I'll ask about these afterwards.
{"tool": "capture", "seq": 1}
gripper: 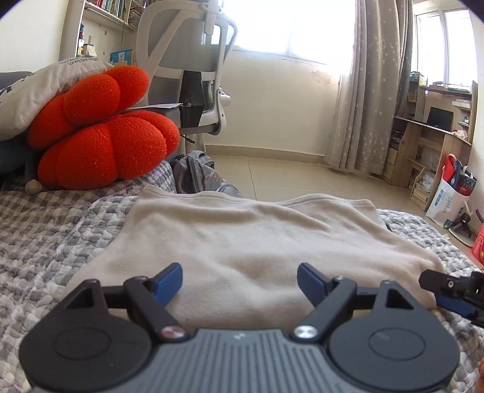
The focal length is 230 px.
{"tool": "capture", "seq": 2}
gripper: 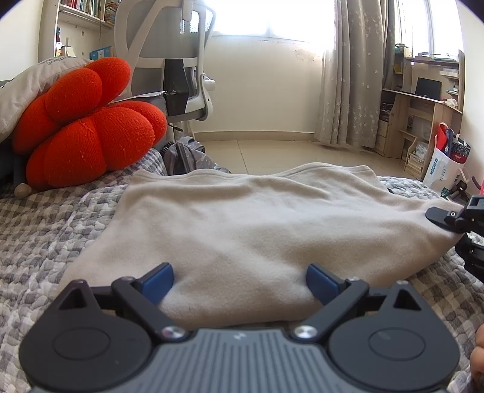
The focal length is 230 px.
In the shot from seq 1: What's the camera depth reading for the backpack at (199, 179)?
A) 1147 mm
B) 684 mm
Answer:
B) 684 mm
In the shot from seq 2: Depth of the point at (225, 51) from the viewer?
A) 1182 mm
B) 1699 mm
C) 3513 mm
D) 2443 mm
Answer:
B) 1699 mm
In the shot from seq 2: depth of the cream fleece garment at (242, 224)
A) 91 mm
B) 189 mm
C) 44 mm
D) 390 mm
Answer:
B) 189 mm
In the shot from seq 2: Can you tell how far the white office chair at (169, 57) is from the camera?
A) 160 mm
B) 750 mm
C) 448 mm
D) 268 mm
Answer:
B) 750 mm
